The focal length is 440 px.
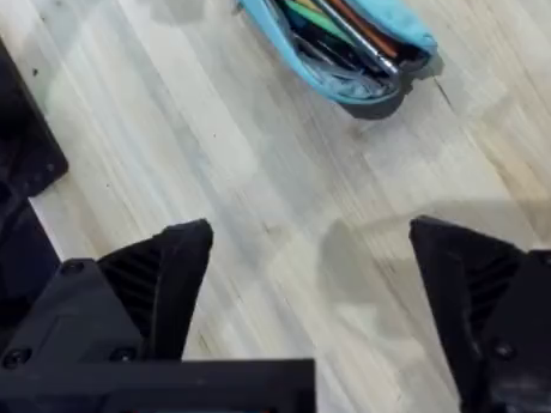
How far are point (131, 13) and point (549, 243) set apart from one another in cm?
47.2

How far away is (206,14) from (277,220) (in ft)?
0.733

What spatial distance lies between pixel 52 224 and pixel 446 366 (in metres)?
0.453

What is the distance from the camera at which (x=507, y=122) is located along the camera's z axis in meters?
0.364

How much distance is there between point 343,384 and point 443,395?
93mm

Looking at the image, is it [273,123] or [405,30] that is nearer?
[405,30]

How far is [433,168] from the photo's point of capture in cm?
38.6

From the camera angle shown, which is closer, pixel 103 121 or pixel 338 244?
pixel 338 244

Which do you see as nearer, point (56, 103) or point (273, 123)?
point (273, 123)

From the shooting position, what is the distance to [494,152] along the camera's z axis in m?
0.368

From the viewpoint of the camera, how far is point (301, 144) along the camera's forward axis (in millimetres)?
426

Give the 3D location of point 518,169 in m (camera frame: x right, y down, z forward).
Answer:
(0.209, -0.032, 0.363)

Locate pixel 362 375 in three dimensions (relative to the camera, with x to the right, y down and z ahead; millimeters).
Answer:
(84, 162, 418)

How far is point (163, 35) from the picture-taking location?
18.45 inches

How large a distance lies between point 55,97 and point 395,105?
0.383 metres

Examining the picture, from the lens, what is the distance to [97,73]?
19.59 inches

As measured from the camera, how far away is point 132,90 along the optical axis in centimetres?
48.4

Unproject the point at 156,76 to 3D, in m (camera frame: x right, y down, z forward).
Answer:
(-0.126, -0.139, 0.474)

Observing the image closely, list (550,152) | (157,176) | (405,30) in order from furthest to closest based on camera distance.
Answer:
(157,176) > (550,152) > (405,30)

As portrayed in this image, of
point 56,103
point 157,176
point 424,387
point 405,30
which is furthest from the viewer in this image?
point 56,103

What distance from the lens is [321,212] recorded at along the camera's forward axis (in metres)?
0.423

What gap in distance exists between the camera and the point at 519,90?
1.178 feet

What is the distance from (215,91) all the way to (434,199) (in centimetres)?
24.3
